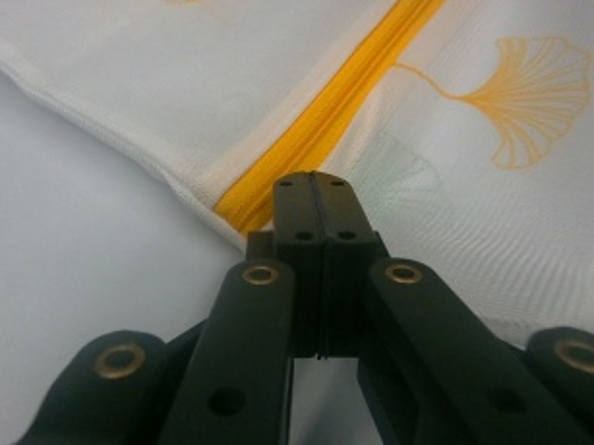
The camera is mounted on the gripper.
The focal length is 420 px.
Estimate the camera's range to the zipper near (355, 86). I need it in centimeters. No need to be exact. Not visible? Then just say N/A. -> Its depth is about 14 cm.
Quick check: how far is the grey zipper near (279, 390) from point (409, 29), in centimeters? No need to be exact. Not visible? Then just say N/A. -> N/A
